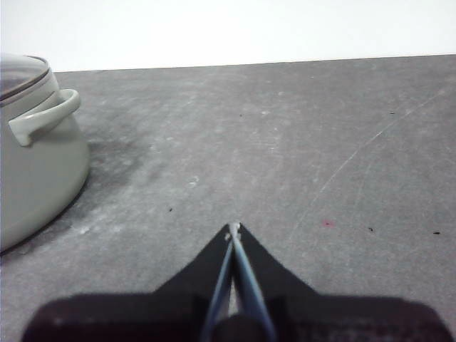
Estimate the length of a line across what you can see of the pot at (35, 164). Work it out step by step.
True size ≈ 17.9 cm
Edges: (44, 60), (44, 226)
Size in the image = 226 − 60 = 166 px
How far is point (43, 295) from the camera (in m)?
0.264
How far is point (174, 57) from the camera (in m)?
0.798
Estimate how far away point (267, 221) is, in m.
0.309
